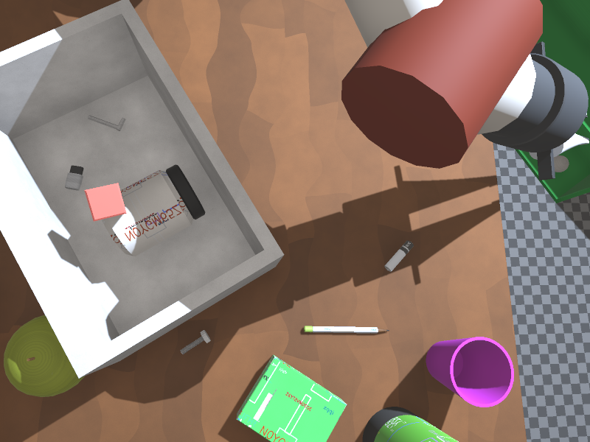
- the hex key @ 108,123 z-depth (centimetres): 51.8
- depth at point 462,420 (centimetres): 50.3
- camera range to the pencil @ 344,329 (centimetres): 50.2
- range the box @ 290,406 to the hex key @ 108,123 (centimetres): 38.7
- the box @ 290,406 depth value (centimetres): 45.8
